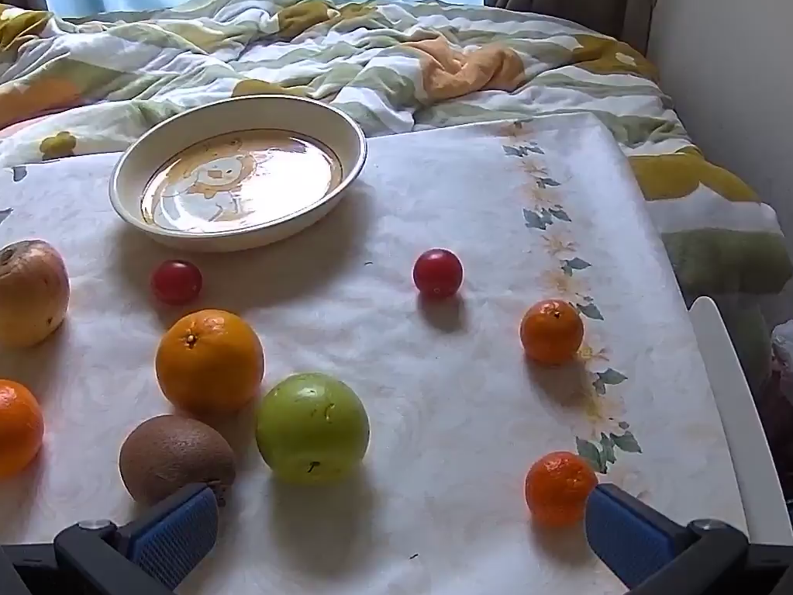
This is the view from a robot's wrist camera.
Query: Tell me how far it is between the small mandarin @ (559, 487) and the cream shallow bowl @ (242, 174).
Result: The distance is about 332 mm.
Query: So which is further, the brown kiwi or the cream shallow bowl?
Result: Looks like the cream shallow bowl.
Query: Give the 3D distance separating the big green apple @ (311, 426) and the brown kiwi @ (177, 458).
Result: approx 62 mm
Query: How wide is the big green apple from the gripper's point of view?
Result: 52 mm, roughly.
